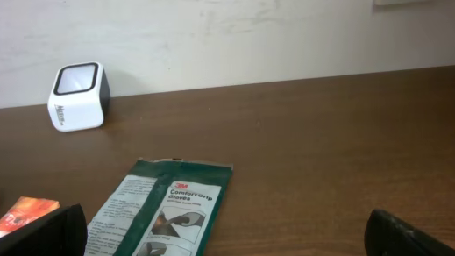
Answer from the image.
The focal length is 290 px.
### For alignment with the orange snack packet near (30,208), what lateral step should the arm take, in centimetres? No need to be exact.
21 to the left

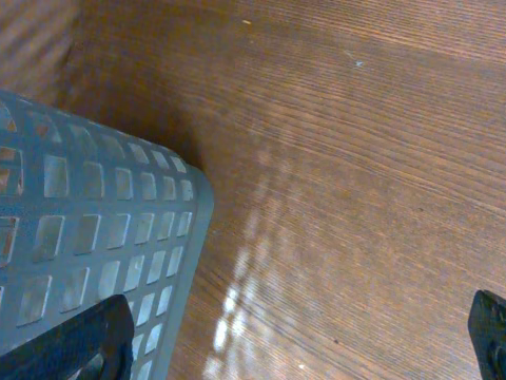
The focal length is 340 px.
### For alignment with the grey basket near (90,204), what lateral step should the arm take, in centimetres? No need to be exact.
12 to the left

